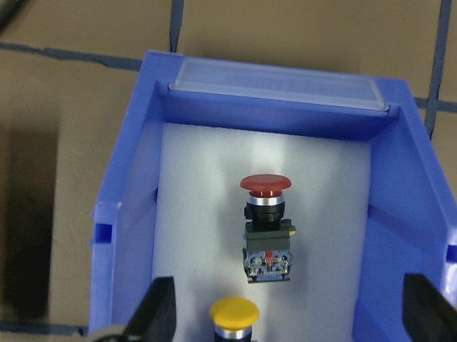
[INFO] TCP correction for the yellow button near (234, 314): left 1.3 inches; down 3.5 inches
